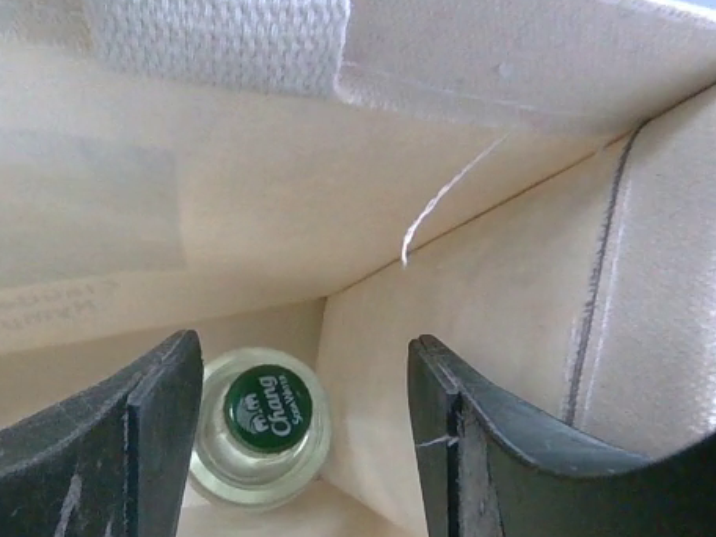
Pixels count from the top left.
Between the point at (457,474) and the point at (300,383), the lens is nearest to the point at (457,474).
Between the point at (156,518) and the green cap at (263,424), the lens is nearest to the point at (156,518).
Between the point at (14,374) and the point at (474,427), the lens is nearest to the point at (474,427).
